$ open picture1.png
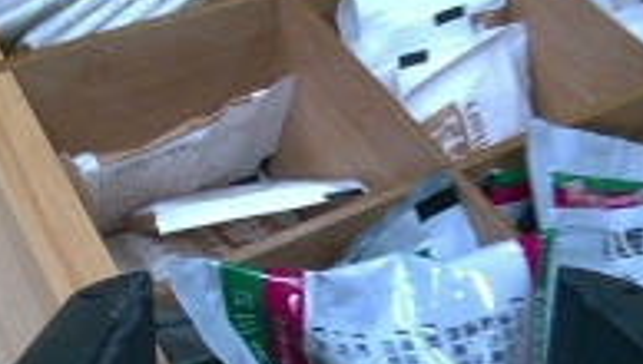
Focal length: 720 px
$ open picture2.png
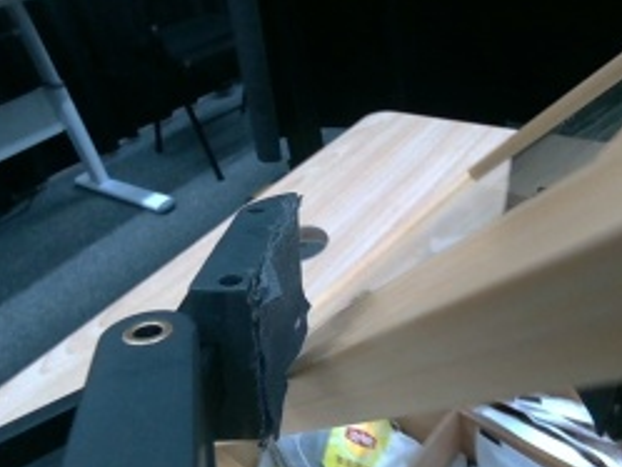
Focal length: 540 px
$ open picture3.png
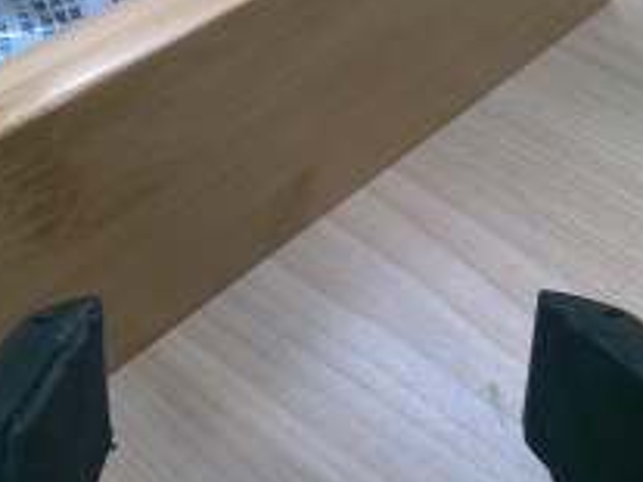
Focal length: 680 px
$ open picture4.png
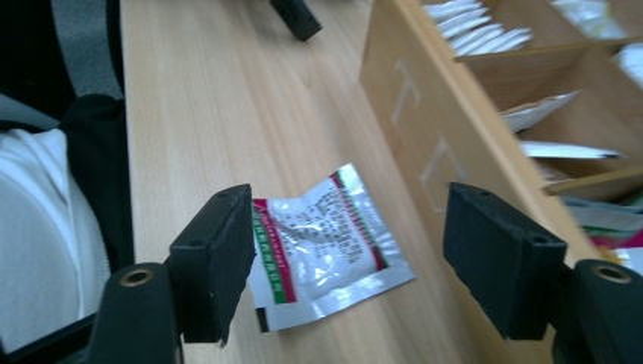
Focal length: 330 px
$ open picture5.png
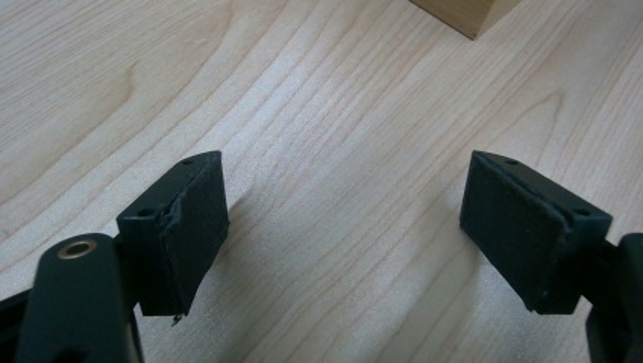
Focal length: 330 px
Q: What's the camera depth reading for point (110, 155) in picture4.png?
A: I'd say 25.4 centimetres.
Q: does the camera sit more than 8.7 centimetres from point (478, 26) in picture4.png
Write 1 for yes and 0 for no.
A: 1
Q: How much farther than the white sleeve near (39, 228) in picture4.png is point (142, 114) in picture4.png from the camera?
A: 3.7 centimetres, approximately.
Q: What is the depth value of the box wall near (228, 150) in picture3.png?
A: Its depth is about 12.4 centimetres.
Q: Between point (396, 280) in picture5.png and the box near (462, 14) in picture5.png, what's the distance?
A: About 10.8 centimetres, straight-line.
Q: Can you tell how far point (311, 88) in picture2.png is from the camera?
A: It's about 148.5 centimetres away.
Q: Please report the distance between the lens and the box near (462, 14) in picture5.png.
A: Estimated at 13.1 centimetres.
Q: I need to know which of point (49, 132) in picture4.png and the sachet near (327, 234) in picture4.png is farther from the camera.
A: Point (49, 132) in picture4.png, I'd say.
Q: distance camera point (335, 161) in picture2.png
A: It's 55.8 centimetres away.
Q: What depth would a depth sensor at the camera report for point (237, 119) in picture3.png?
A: It's 12.0 centimetres away.
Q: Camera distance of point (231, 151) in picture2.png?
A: Point (231, 151) in picture2.png sits about 216.5 centimetres away.
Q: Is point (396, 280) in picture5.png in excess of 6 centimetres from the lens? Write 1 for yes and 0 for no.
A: 1
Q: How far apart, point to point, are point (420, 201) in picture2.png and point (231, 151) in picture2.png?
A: Estimated: 176.5 centimetres.
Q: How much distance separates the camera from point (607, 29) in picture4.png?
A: 20.1 centimetres or so.
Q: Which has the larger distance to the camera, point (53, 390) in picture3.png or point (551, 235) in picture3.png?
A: point (551, 235) in picture3.png
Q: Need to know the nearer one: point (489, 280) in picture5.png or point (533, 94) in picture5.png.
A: Closer: point (489, 280) in picture5.png
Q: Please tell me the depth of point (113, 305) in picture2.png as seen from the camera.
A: About 43.1 centimetres.
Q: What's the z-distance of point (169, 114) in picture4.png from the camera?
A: 21.9 centimetres or so.
